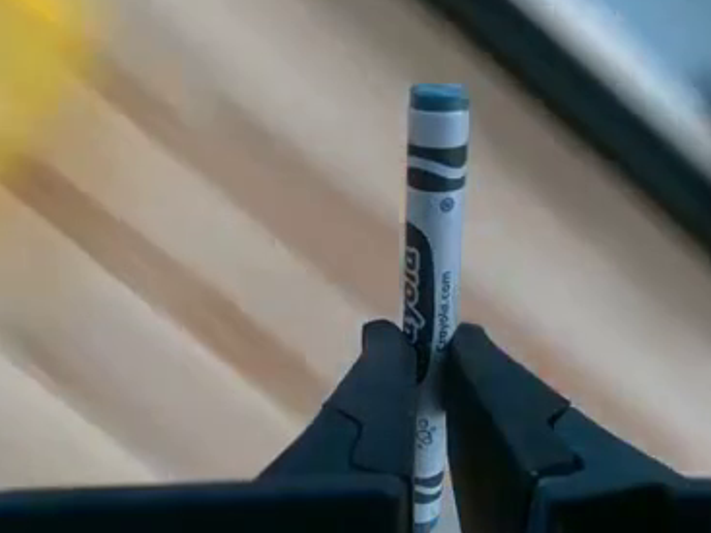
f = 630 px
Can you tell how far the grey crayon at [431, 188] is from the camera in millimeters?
Around 88 millimetres.

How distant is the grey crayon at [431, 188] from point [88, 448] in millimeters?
Around 183 millimetres.

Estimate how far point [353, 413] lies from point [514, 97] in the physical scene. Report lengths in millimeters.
Around 187 millimetres.

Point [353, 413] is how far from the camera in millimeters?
Around 73 millimetres.

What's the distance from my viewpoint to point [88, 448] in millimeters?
Around 221 millimetres.

